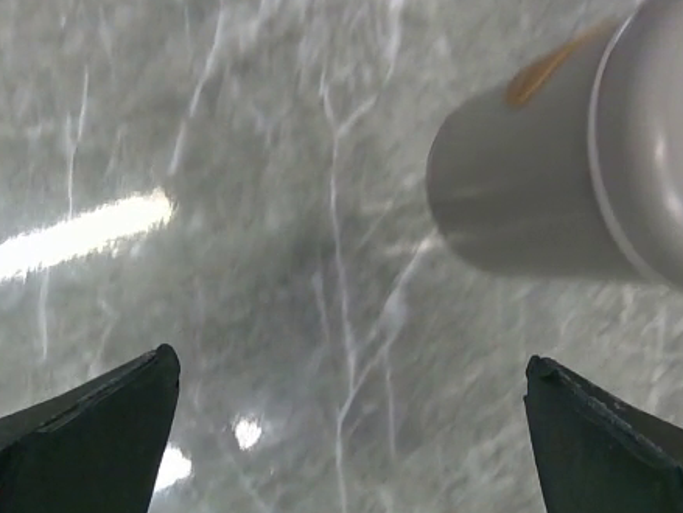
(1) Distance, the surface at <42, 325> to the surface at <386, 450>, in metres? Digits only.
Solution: 0.181
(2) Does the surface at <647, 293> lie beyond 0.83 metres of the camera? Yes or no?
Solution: no
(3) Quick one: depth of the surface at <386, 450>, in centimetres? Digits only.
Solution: 32.4
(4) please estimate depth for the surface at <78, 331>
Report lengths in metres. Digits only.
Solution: 0.286
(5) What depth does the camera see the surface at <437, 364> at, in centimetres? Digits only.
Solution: 33.1
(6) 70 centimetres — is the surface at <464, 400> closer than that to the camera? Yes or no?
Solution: yes
